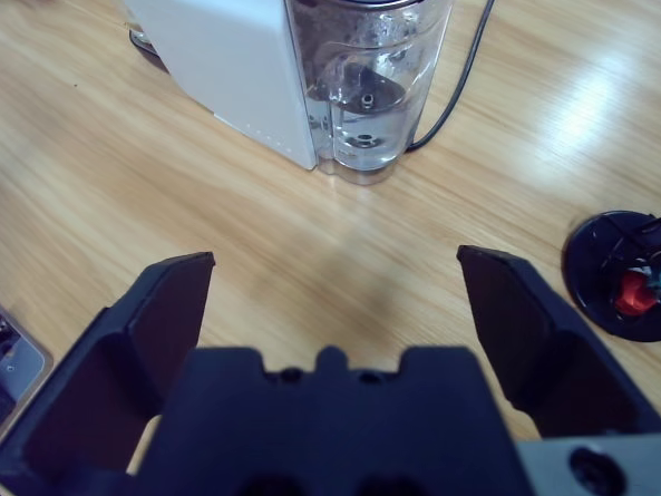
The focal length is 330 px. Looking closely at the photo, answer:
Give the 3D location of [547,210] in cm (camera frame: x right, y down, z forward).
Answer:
(19.3, -3.3, 29.5)

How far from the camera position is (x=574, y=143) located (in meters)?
0.316

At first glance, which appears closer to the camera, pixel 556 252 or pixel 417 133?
pixel 556 252

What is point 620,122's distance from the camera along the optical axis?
0.320m

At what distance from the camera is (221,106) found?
1.066ft

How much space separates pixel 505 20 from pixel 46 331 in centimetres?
55.1

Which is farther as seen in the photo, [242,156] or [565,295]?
[242,156]

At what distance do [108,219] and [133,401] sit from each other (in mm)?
300

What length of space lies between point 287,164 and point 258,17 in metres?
0.145

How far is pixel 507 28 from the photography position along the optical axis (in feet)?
1.199

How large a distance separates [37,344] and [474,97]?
0.463 meters

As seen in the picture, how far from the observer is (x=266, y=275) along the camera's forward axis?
0.291 m

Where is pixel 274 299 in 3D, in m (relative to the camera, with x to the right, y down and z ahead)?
(-0.048, 0.044, 0.284)

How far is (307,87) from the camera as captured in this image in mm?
226

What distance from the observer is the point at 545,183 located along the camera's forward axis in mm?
304

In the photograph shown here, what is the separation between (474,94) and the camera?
340mm

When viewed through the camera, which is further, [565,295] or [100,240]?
[100,240]

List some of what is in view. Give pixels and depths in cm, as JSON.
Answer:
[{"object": "black capsule stand", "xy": [591, 265], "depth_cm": 26.6}]
